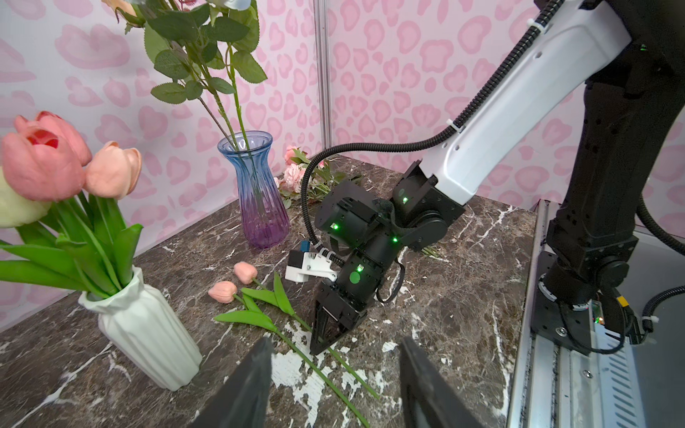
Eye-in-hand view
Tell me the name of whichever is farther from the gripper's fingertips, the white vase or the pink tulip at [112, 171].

The white vase.

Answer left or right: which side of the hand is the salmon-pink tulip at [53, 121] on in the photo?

Left.

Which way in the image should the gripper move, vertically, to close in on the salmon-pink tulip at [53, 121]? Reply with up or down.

Up.

